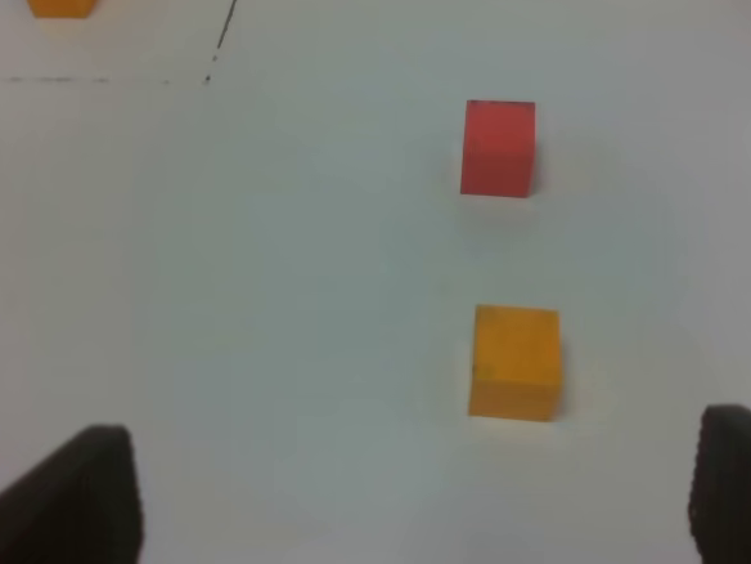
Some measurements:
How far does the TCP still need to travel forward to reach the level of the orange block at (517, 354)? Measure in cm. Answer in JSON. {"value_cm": 21}
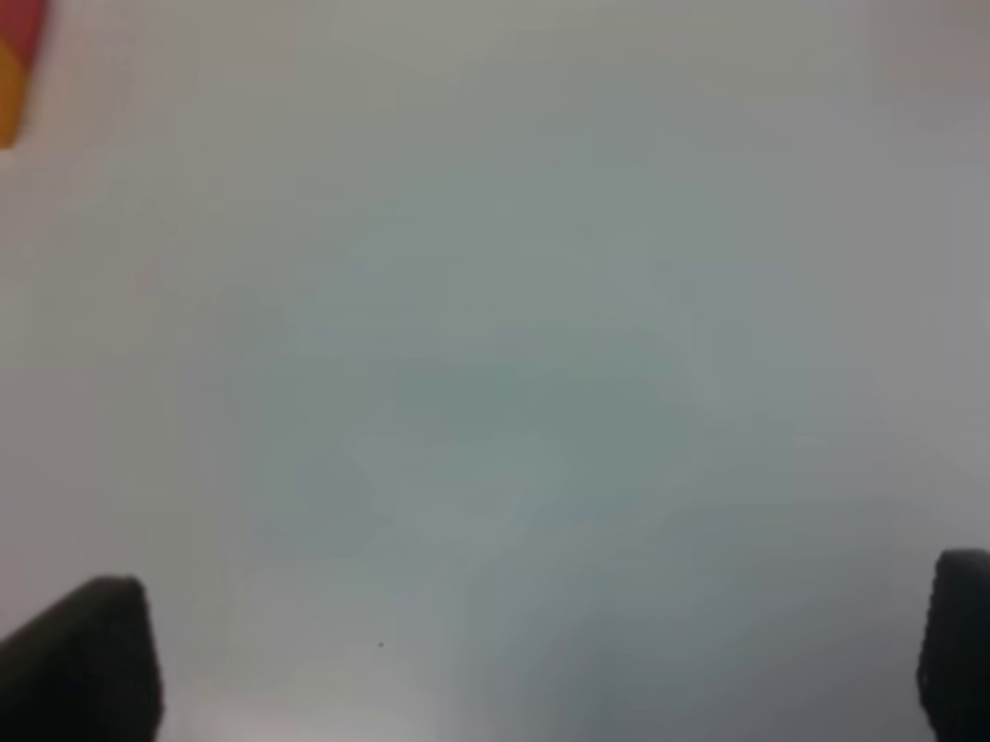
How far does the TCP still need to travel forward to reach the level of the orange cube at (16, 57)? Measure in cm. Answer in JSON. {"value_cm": 31}
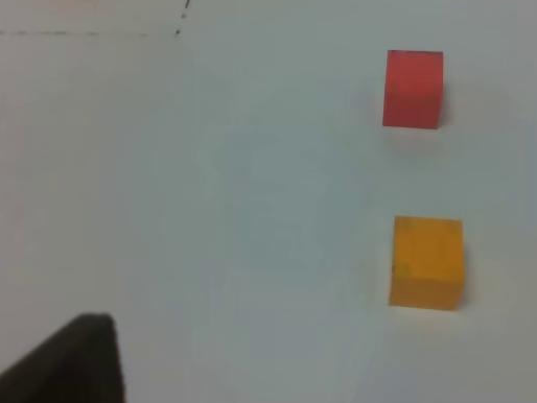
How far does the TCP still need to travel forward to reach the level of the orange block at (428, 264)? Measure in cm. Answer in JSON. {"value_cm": 21}
